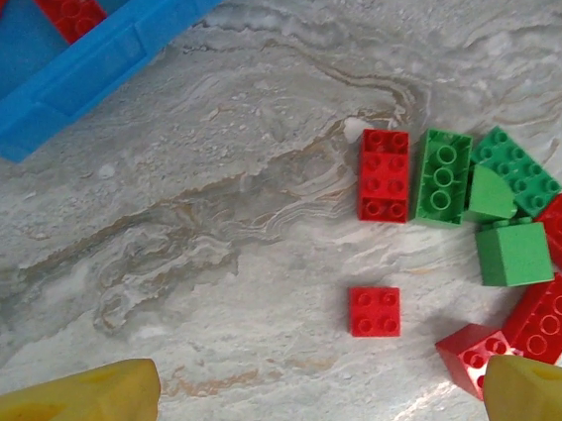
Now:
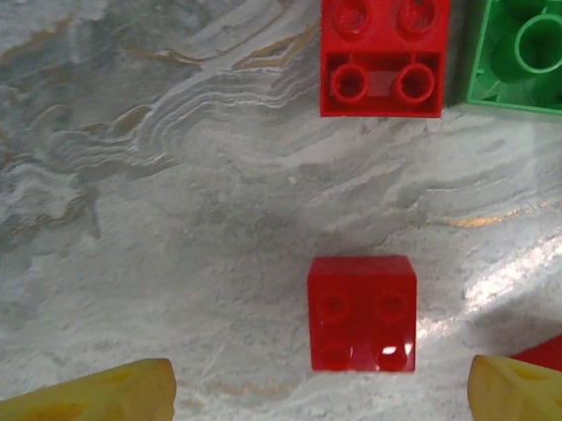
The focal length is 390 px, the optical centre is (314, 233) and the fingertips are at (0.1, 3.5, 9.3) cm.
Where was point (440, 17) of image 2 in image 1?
[405, 188]
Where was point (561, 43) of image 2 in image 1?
[446, 200]
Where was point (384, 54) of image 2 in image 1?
[383, 199]
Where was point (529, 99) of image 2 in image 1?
[438, 219]
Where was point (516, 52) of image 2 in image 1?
[431, 202]
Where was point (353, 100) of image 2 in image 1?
[374, 214]
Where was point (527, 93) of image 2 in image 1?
[437, 217]
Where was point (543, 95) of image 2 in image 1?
[443, 218]
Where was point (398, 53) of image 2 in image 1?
[389, 199]
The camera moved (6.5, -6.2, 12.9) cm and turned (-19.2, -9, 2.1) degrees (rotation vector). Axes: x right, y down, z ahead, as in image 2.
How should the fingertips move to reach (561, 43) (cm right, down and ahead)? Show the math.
Same point in image 1: (446, 200)
Lens distortion: small
Corrected for the turn = (446, 200) rotated by (19.2, 9, -2.1) degrees = (532, 43)
Shift in x = 532 - 561 = -29 px
Pixels from centre = 532 - 314 = 218 px
Depth = (focal length · move right - pixels from centre · move ahead) / shift = (390 · 6.5 - 218 · 12.9) / (-29) = (2535 - 2812.2) / (-29) = -277.2 / (-29) = 9.6 cm
Right of the camera = (x - centre x) · depth / focal length = (561 - 314) · 9.6 / 390 = 6.1 cm
Down from the camera = (y - centre y) · depth / focal length = (43 - 233) · 9.6 / 390 = -4.7 cm
From the fingertips = (right, down, depth) - fingertips = (6.1, -4.7, 9.6) - (0.1, 3.5, 9.3) = (6.0, -8.2, 0.3) cm
Between the fingers? no
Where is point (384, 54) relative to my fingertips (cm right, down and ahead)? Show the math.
Same point in image 1: (383, 199)
Lens distortion: small
Corrected for the turn = (383, 199) rotated by (19.2, 9, -2.1) degrees = (455, 49)
Shift in x = 455 - 384 = 71 px
Pixels from centre = 455 - 314 = 141 px
Depth = (focal length · move right - pixels from centre · move ahead) / shift = (390 · 6.5 - 141 · 12.9) / 71 = (2535 - 1818.9) / 71 = 716.1 / 71 = 10.1 cm
Right of the camera = (x - centre x) · depth / focal length = (384 - 314) · 10.1 / 390 = 1.8 cm
Down from the camera = (y - centre y) · depth / focal length = (54 - 233) · 10.1 / 390 = -4.6 cm
From the fingertips = (right, down, depth) - fingertips = (1.8, -4.6, 10.1) - (0.1, 3.5, 9.3) = (1.7, -8.1, 0.8) cm
Between the fingers? no
